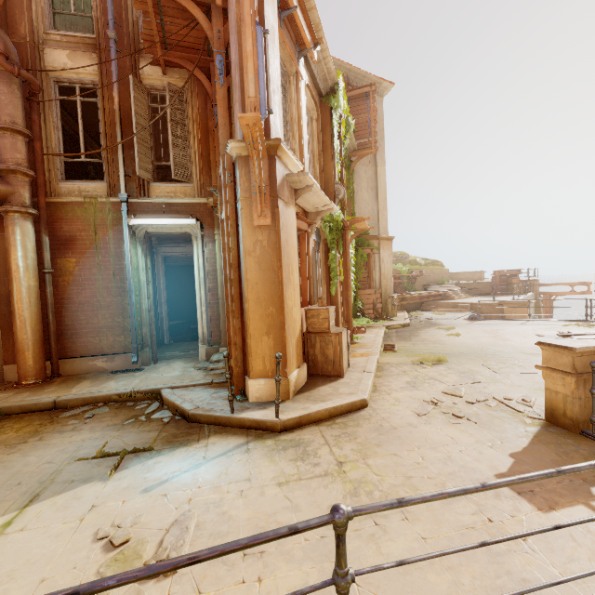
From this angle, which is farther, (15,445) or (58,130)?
(58,130)

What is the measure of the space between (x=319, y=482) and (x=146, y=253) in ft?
24.4

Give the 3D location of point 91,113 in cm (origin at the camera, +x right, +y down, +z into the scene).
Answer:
(-721, -643, 1042)

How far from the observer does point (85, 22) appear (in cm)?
802

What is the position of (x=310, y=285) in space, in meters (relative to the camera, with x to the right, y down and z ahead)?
(0.37, -0.32, 8.22)

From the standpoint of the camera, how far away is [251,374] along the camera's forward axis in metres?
5.36

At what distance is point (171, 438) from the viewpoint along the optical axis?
448cm

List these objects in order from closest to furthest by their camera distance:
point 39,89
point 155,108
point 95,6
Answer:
1. point 39,89
2. point 95,6
3. point 155,108

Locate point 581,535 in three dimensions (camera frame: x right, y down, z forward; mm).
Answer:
(2370, 1982, 2482)

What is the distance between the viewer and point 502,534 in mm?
2531

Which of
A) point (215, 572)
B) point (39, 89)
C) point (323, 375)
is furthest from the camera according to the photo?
point (39, 89)

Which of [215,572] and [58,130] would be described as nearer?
[215,572]

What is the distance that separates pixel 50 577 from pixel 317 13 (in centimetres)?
1107

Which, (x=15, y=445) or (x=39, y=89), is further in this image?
(x=39, y=89)

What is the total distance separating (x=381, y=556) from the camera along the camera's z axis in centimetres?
238

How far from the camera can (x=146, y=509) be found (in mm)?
3035

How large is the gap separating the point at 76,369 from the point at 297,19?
33.0 feet

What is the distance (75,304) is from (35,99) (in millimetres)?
5032

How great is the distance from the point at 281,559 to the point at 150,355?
23.6 ft

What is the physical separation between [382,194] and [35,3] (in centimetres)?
1473

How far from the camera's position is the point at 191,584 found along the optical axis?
7.32 feet

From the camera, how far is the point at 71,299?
25.1ft

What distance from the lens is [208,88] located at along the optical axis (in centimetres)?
795
